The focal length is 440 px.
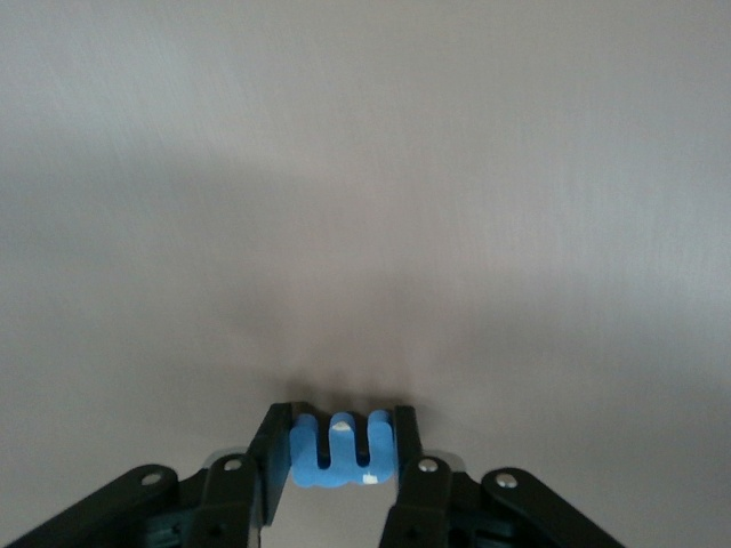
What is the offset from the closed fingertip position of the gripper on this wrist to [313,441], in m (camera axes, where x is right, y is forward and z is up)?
(-0.008, -0.016, 0.008)

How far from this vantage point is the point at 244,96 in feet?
0.48

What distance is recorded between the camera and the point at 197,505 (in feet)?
0.35

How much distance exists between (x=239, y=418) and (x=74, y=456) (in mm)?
65

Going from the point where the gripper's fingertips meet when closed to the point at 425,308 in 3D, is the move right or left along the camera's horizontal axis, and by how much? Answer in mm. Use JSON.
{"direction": "right", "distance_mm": 30}

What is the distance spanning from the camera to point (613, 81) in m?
0.14

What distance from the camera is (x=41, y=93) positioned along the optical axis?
0.15m

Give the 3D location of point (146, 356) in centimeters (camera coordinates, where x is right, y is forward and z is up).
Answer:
(-8.0, 15.8, -2.8)

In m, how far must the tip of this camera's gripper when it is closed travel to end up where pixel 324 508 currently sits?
0.03

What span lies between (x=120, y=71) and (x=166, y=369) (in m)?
0.10

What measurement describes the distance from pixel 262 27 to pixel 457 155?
0.08 meters

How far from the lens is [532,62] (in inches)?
5.59

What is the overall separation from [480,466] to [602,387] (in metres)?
0.05

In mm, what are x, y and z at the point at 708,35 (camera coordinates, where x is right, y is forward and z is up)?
(108, 140, 77)

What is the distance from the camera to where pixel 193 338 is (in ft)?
0.52

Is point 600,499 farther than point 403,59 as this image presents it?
Yes

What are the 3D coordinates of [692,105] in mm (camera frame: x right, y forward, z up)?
(105, 143, 56)

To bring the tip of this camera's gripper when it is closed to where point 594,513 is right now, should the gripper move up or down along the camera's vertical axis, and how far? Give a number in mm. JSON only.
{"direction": "down", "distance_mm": 25}

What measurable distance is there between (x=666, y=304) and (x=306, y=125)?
0.14 m

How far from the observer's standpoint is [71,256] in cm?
15.4

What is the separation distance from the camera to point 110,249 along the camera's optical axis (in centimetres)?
15.3

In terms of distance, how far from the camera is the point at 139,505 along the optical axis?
0.10m

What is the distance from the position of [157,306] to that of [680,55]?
19.3 cm
